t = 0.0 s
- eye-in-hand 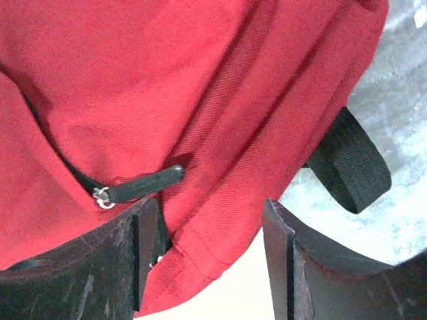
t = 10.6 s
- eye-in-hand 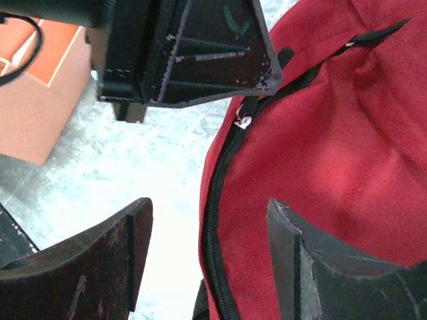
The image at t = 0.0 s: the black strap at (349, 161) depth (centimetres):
18.5
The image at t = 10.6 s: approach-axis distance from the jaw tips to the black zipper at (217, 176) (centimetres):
5.1
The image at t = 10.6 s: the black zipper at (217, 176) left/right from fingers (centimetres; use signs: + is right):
+0.2
